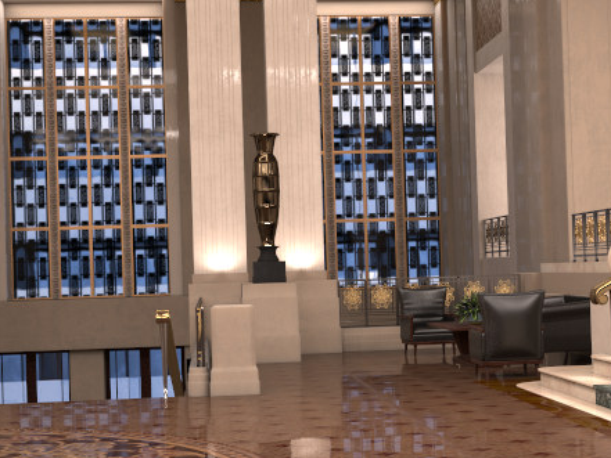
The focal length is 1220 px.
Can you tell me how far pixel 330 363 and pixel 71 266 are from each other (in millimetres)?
10286

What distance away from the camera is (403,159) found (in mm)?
23900

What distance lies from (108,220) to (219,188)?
7.64 meters

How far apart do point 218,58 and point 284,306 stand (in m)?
3.72

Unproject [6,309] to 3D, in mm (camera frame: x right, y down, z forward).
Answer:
(-5413, 1458, 22242)

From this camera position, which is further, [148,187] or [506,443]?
[148,187]

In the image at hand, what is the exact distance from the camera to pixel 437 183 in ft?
78.5

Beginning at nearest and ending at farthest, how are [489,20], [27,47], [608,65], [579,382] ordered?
[579,382] → [608,65] → [489,20] → [27,47]

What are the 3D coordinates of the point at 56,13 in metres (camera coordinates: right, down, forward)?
(-4.74, -4.11, 23.44)

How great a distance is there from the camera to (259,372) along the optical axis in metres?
13.2

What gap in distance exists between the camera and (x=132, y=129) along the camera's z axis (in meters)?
23.5

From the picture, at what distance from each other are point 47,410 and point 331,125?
47.0 ft

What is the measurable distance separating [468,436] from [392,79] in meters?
16.7

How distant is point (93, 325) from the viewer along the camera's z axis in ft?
73.3

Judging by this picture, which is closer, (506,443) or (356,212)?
(506,443)

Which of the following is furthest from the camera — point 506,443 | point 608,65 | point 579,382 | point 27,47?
point 27,47

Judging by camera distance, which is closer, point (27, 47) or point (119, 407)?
point (119, 407)

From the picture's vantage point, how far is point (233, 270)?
16.2 metres

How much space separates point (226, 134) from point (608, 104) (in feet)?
16.6

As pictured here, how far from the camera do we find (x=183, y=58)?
2303 cm

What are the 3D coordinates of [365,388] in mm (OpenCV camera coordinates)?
(547, 1460, 11149)

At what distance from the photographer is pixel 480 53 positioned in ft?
69.2

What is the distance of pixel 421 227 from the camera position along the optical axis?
78.3ft
